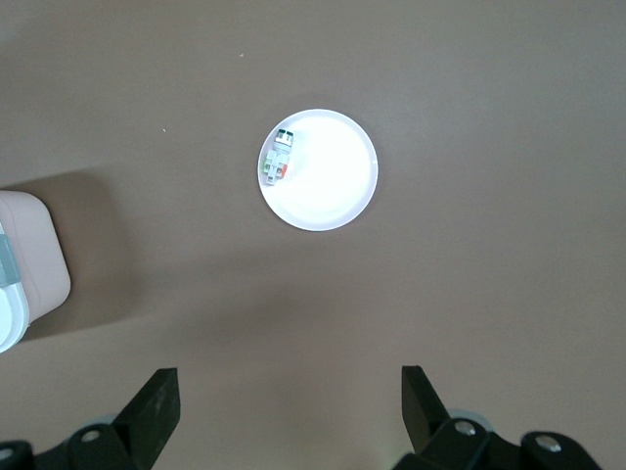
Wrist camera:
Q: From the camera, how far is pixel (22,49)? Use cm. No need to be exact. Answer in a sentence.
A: Relative to the camera, pixel (22,49) sits at a depth of 58 centimeters.
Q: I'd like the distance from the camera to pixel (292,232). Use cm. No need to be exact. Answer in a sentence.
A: Seen from the camera, pixel (292,232) lies at a depth of 61 centimeters.
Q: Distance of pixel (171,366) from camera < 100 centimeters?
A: Yes.
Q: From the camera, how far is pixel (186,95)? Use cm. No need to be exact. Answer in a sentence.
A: Pixel (186,95) has a depth from the camera of 59 centimeters.
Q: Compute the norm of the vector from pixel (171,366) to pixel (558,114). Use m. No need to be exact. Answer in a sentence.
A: The distance of pixel (171,366) from pixel (558,114) is about 0.75 meters.
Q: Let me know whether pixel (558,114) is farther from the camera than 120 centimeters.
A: No.
